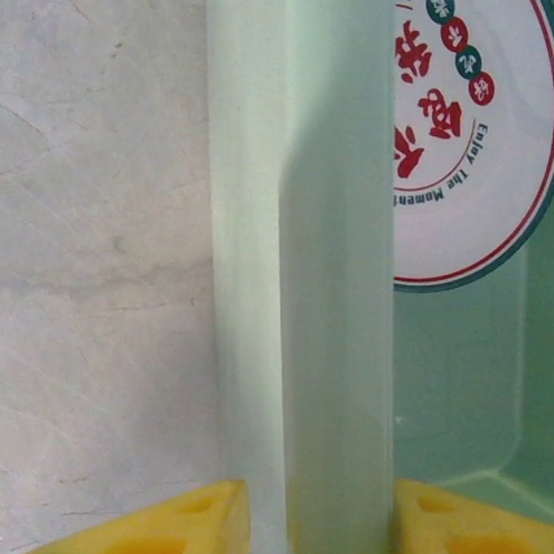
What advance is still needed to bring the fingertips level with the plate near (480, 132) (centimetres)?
20.4 centimetres
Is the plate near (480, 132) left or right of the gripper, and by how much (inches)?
3.4 inches to the right
